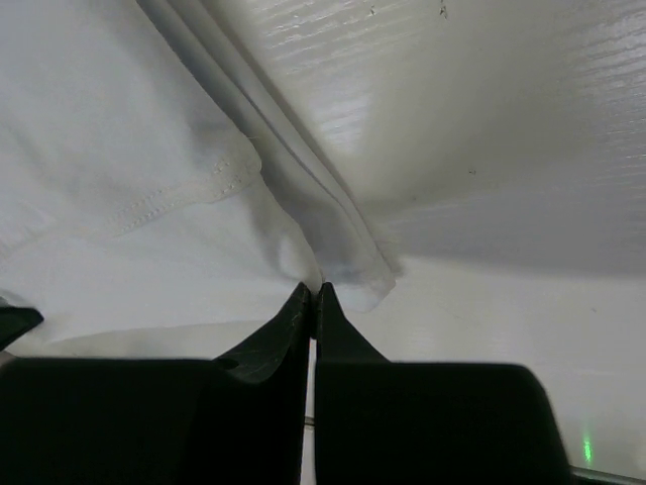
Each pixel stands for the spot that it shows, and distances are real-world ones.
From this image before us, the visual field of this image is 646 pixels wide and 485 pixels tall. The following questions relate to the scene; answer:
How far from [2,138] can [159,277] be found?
9.3 centimetres

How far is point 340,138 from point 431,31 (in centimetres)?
4.2

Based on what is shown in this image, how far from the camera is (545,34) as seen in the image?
86mm

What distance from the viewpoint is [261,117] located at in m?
0.125

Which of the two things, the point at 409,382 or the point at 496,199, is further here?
the point at 496,199

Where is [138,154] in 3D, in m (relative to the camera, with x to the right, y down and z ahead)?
(-0.072, -0.032, 0.146)

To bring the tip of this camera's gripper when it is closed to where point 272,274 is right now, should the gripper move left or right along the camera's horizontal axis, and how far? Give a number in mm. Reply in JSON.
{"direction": "left", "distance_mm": 20}

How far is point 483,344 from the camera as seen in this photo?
19.0 centimetres

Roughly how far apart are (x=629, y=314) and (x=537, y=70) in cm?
10.6

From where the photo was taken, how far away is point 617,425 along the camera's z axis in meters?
0.213

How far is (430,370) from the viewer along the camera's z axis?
1.33 inches

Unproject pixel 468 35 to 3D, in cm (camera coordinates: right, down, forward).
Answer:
(3.2, -4.7, 9.1)

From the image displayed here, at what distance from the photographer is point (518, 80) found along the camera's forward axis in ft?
0.312

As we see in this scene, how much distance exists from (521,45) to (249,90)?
74mm

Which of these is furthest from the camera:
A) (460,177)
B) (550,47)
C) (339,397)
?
(460,177)

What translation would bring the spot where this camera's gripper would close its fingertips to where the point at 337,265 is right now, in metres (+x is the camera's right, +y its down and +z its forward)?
(0.008, -0.009, 0.015)

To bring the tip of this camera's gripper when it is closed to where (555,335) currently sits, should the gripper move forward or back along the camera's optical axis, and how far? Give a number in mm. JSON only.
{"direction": "forward", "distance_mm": 19}

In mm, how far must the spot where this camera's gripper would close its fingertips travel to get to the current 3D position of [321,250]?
19

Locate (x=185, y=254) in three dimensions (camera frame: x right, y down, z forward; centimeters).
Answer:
(-6.9, 0.7, 18.7)

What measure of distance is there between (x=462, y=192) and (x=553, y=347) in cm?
9.8

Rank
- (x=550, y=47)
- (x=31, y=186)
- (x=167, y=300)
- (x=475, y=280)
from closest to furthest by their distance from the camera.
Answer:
(x=550, y=47), (x=475, y=280), (x=31, y=186), (x=167, y=300)

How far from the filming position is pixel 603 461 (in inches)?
10.02

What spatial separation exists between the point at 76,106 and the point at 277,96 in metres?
0.078

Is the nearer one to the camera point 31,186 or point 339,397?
point 339,397

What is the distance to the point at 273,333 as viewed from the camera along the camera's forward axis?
9.5cm

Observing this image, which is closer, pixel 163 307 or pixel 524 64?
pixel 524 64

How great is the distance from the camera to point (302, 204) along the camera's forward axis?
146 mm
